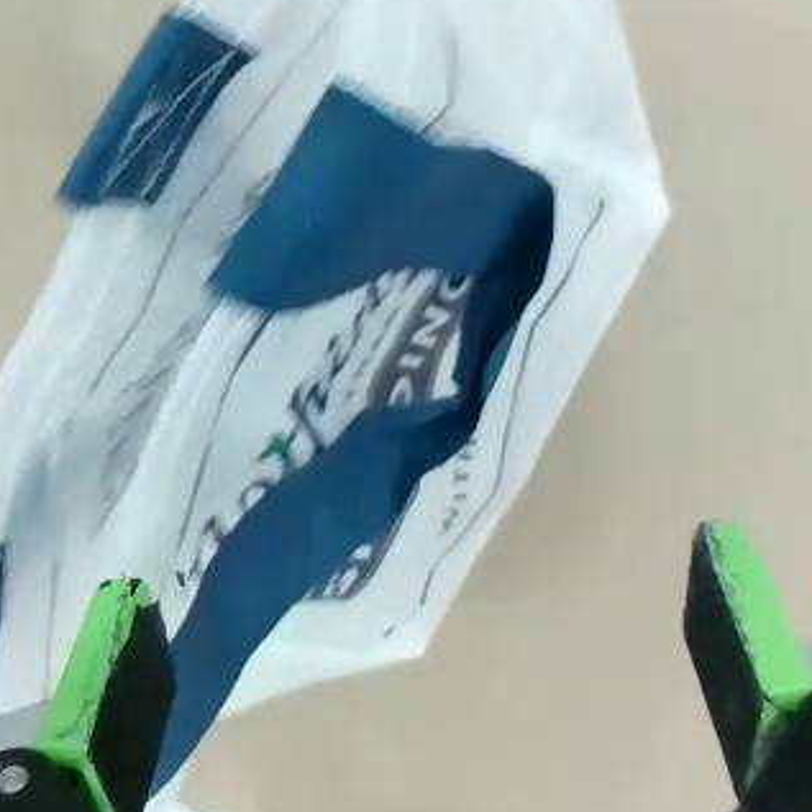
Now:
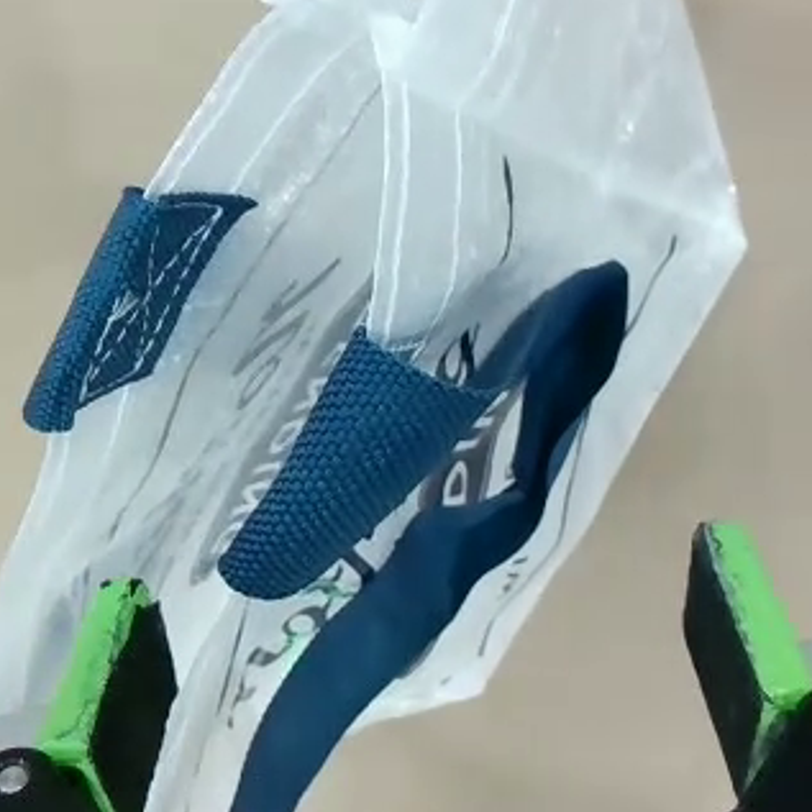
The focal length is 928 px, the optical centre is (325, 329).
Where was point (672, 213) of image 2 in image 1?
[601, 177]
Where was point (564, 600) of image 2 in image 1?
[504, 561]
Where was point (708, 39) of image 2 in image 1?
[632, 28]
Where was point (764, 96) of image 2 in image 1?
[683, 78]
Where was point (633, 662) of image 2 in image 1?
[572, 626]
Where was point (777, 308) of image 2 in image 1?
[699, 274]
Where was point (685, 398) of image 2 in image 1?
[614, 359]
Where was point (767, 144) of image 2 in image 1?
[686, 122]
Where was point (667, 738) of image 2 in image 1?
[607, 707]
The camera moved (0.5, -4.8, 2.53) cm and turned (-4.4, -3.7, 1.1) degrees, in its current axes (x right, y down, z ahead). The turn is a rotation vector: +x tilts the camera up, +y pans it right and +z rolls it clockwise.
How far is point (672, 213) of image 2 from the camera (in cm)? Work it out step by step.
Match in image 1: (601, 177)
Lens distortion: too large to triangulate
Depth by eye ≈ 33.9 cm
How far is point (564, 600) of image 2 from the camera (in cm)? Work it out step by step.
Match in image 1: (504, 561)
Lens distortion: too large to triangulate
Depth by eye ≈ 40.2 cm
